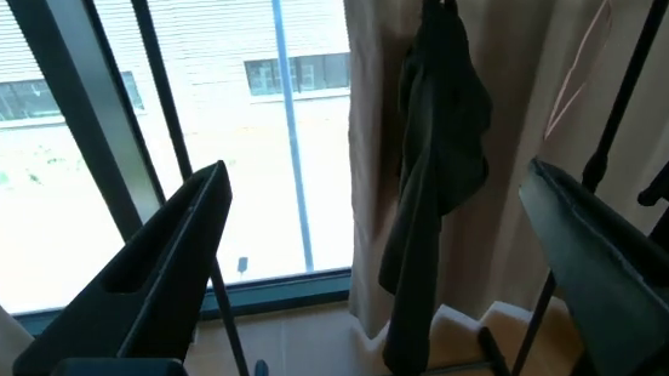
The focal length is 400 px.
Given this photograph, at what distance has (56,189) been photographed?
44.21 inches

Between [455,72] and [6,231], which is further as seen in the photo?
[6,231]

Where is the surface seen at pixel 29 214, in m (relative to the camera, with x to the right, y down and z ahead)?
(-0.865, 0.074, 1.154)

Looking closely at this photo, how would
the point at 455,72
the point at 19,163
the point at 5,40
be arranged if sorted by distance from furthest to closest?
the point at 19,163, the point at 5,40, the point at 455,72

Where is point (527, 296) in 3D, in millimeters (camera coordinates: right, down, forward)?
(685, 384, 1373)

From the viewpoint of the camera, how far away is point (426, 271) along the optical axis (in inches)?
20.37

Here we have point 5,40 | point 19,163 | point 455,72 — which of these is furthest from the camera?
point 19,163

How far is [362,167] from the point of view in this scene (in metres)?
0.918

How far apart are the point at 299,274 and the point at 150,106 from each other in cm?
79.4

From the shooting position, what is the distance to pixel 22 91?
954mm

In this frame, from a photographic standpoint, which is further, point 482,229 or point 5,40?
point 482,229

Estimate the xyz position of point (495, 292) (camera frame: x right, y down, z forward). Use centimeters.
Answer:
(54.5, 35.5, 132.0)

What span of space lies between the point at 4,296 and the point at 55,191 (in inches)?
19.45

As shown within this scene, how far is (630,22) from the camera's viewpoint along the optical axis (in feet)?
2.719

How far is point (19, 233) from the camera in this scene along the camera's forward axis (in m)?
1.188

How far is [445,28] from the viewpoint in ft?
1.707

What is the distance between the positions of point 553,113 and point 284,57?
683 millimetres

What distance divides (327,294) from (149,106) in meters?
0.868

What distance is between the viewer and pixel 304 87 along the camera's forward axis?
3.542ft

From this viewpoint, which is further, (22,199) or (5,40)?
(22,199)

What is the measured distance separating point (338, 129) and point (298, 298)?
662mm

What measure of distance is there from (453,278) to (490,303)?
0.542 ft

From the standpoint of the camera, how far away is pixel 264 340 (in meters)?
1.390
